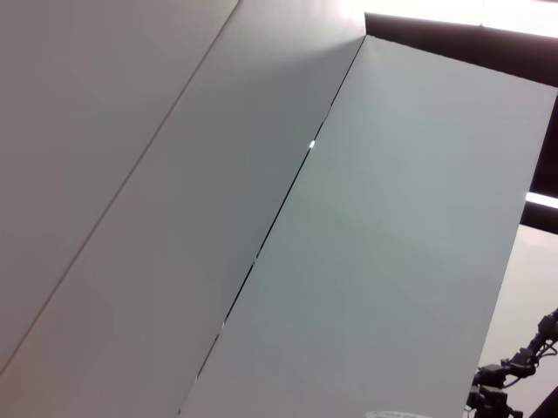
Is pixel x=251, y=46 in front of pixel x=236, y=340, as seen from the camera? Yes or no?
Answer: yes
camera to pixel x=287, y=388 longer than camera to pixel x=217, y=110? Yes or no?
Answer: yes
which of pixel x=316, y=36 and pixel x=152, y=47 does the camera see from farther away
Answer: pixel x=316, y=36
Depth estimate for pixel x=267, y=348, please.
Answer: 34.1 inches
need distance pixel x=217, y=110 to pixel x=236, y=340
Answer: 15.7 inches
